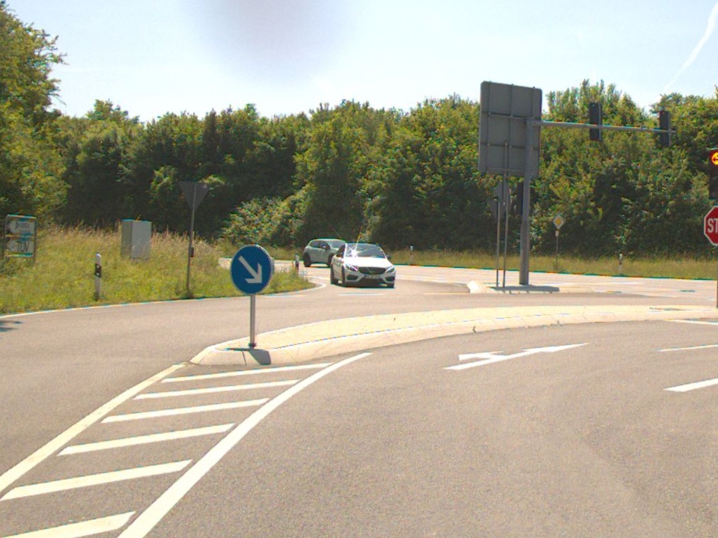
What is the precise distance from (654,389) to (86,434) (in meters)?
5.78

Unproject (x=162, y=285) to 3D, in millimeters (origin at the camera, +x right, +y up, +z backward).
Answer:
(-4893, -385, -31069)

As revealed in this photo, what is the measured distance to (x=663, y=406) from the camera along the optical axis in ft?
35.5

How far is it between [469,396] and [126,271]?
2255 cm

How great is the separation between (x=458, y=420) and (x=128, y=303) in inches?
690

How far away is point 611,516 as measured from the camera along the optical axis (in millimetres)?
6443

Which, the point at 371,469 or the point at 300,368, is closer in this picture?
the point at 371,469

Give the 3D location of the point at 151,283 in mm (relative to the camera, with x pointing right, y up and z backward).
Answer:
(-5444, -365, -32815)

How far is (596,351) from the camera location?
16.6m

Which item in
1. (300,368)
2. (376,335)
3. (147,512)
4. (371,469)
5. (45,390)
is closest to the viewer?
(147,512)

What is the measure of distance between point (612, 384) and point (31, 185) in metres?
23.5

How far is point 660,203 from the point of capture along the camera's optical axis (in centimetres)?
7282

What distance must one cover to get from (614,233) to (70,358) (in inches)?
2392

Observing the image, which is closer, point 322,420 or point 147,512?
point 147,512

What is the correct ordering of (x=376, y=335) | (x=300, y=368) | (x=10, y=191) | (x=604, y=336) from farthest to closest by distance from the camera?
(x=10, y=191)
(x=604, y=336)
(x=376, y=335)
(x=300, y=368)

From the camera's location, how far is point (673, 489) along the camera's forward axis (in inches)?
280

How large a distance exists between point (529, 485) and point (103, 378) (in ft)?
22.4

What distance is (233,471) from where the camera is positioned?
779 cm

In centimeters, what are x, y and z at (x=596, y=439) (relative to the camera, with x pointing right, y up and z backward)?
(178, -123, -899)

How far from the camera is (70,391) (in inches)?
467

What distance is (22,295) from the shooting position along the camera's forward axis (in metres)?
24.3

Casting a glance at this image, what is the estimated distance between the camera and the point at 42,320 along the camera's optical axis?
68.9 feet

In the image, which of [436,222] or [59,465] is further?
[436,222]
